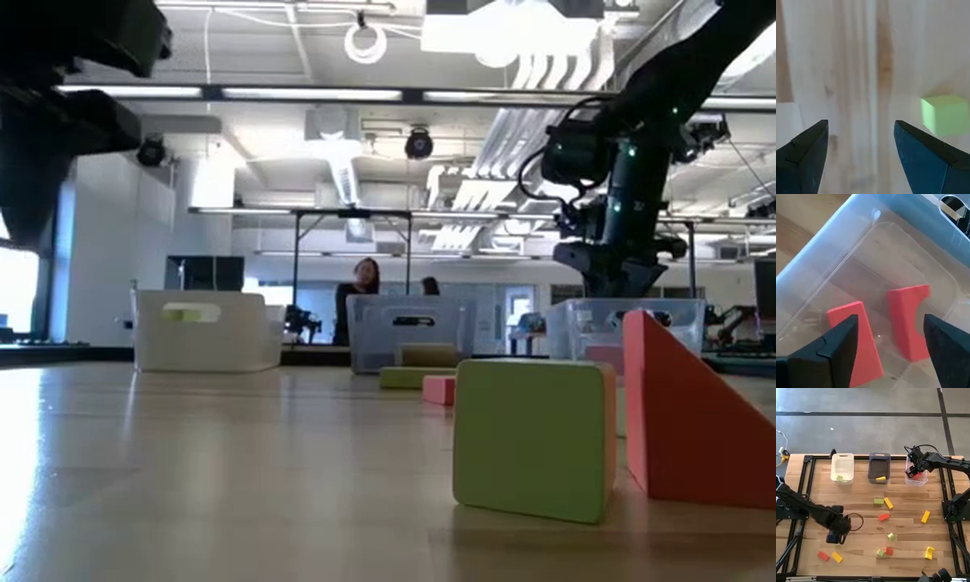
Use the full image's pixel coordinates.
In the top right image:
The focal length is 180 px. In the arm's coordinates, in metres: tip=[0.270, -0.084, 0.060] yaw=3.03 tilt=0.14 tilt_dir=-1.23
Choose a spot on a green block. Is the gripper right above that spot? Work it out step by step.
Green block: pixel (946, 114)
Spot straight below the gripper: (862, 101)
Error right in the image ≈ 0.075 m
Error up in the image ≈ -0.006 m
Image right, in the arm's axes = (cos(yaw), sin(yaw)) = (cos(3.03), sin(3.03)) = (-0.994, 0.111)
Image up, in the arm's axes = (-sin(yaw), cos(yaw)) = (-0.111, -0.994)
Move = error right × image right + error up × image up = 0.075 × (-0.994, 0.111) + (-0.006) × (-0.111, -0.994) = (-0.074, 0.014) m
Target = tip + move = (0.270, -0.084) + (-0.074, 0.014) = (0.196, -0.070) m
Length of the move = √((-0.074)² + 0.014²) = 0.075 m
Lined up (within 0.02 m)? 0.075 ≥ 0.02, so no
